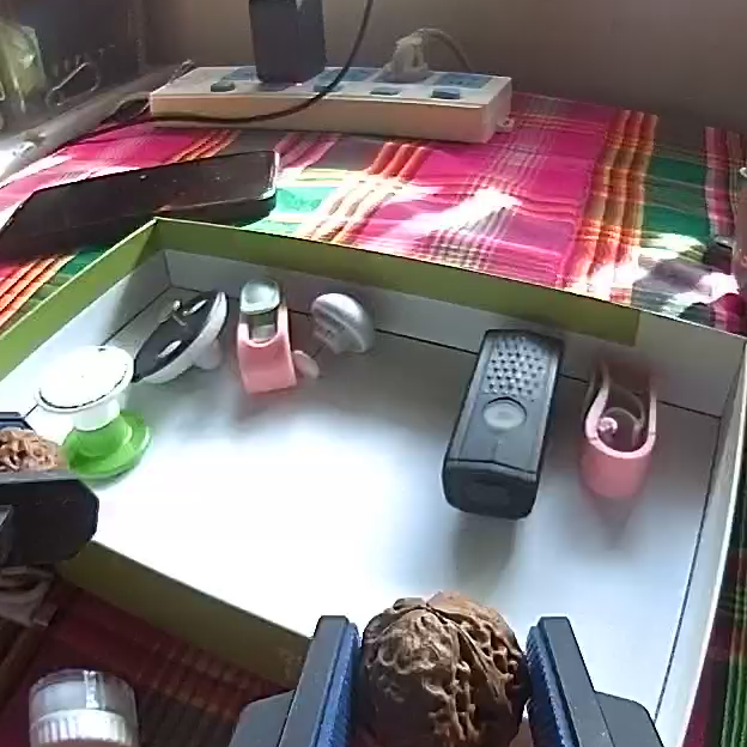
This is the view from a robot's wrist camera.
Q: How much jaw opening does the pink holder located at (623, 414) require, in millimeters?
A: Approximately 23 millimeters.
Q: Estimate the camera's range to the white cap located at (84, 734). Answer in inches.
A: Approximately 5.6 inches.
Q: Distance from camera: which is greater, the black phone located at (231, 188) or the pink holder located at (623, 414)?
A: The black phone.
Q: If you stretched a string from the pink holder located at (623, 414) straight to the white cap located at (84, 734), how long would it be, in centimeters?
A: Approximately 17.5 centimeters.
